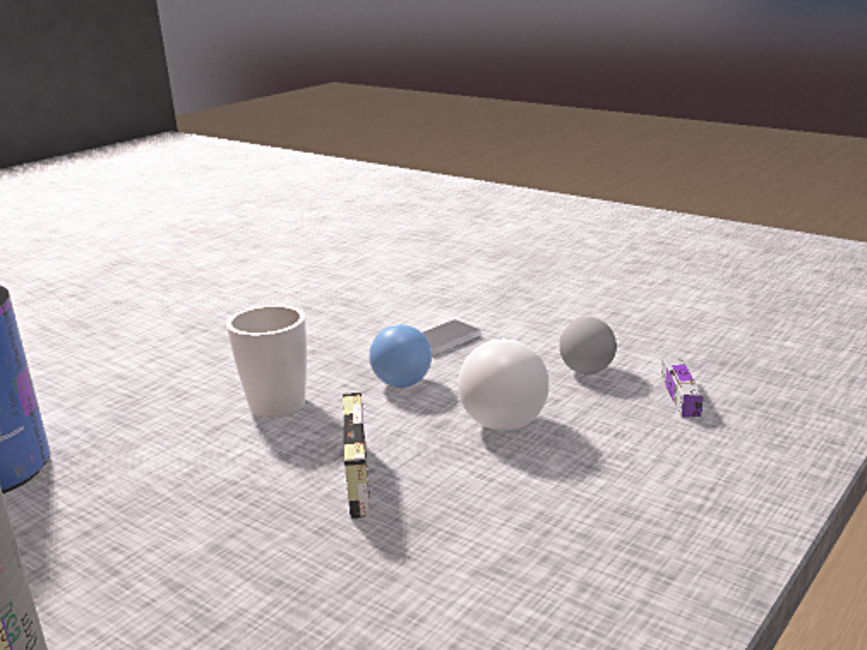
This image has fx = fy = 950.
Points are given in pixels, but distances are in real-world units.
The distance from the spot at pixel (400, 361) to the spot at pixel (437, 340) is 8.3 cm.
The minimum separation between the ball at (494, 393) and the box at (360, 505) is 6.0 cm.
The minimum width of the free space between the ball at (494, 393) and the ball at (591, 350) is 4.7 cm.
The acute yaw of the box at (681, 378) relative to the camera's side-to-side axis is 89 degrees.
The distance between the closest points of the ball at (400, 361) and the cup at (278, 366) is 4.2 cm.
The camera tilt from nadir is 67 degrees.
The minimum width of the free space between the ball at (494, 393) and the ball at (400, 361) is 4.3 cm.
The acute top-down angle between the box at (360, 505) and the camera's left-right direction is 84 degrees.
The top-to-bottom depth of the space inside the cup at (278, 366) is 5.6 cm.
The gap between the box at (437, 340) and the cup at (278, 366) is 9.8 cm.
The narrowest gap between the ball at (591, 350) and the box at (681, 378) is 3.2 cm.
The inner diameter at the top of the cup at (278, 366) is 4.3 cm.
